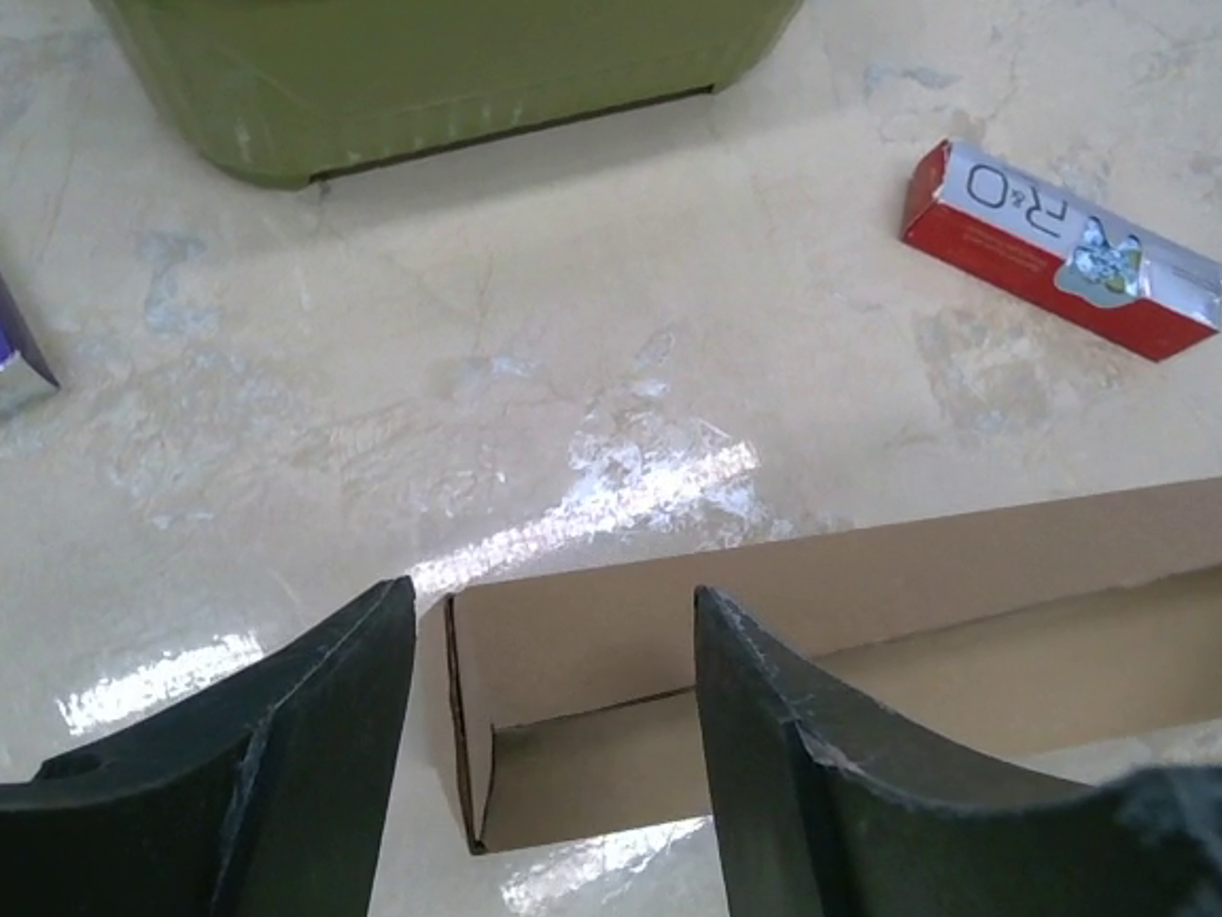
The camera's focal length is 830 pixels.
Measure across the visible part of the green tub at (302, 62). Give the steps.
Physical size ~ 30.5 cm
Opposite edges: (136, 66), (749, 66)
Size in the image = 749 - 136 = 613 px
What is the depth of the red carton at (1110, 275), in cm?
47.0
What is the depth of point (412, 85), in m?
0.35
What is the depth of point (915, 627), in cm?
19.7
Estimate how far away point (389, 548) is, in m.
0.38
